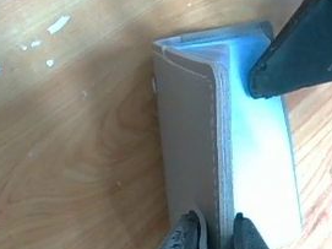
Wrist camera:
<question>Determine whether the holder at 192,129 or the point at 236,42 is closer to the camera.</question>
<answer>The holder at 192,129, by the look of it.</answer>
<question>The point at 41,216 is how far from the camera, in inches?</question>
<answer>Looks like 7 in.</answer>
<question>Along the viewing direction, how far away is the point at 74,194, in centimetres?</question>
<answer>Close to 19 cm.</answer>
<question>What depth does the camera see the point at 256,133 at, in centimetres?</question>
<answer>Somewhere near 23 cm.</answer>
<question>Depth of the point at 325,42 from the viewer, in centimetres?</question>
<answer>Looks like 22 cm.</answer>
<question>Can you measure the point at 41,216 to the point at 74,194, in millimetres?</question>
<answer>Looks like 14 mm.</answer>
